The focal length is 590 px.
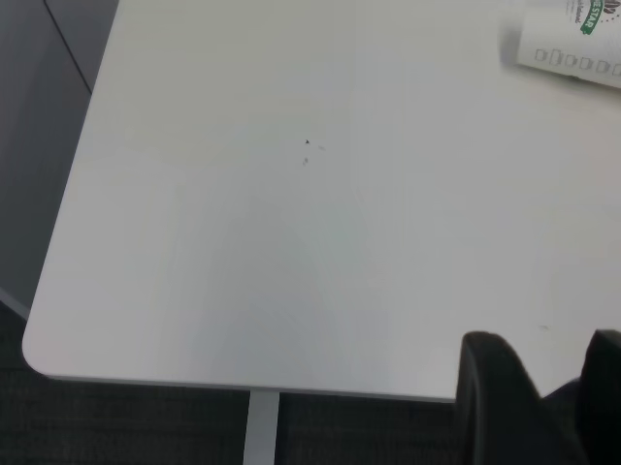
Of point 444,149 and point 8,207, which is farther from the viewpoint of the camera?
point 8,207

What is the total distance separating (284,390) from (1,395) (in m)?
1.019

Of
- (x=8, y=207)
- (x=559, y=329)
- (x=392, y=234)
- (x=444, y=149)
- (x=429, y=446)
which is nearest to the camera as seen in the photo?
(x=559, y=329)

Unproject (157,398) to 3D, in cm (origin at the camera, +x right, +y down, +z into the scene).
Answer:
(-32.8, 32.9, 123.2)

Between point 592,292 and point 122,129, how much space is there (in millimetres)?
454

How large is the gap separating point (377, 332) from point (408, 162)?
17.0 cm

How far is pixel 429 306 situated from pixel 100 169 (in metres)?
0.329

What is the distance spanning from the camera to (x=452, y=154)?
0.565 m

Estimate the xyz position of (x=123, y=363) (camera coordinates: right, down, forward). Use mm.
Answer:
(-156, 101, 484)

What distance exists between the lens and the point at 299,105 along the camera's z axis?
1.945 feet

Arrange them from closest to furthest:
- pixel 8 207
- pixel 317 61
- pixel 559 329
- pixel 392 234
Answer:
pixel 559 329
pixel 392 234
pixel 317 61
pixel 8 207

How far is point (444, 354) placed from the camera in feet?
1.581

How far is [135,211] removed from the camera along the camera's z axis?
1.784ft

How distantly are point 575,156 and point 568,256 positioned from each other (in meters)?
0.105

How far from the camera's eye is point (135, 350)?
488mm

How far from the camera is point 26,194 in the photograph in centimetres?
96.2

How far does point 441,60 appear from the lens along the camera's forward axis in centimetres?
61.3

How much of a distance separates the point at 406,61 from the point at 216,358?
1.163ft

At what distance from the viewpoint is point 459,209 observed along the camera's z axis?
1.767 ft

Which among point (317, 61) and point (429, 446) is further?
point (429, 446)

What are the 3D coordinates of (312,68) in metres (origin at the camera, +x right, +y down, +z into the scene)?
(-0.004, -0.177, 0.613)

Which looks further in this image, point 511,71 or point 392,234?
point 511,71

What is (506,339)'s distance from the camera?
0.484 meters
